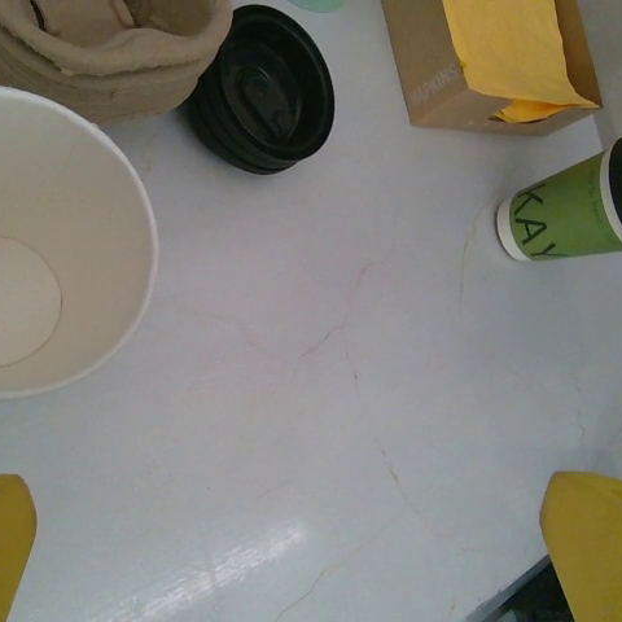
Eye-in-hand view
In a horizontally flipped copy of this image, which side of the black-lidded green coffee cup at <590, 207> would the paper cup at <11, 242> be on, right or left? right
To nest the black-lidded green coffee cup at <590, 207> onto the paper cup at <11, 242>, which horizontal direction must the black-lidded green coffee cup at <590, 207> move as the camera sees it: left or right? left
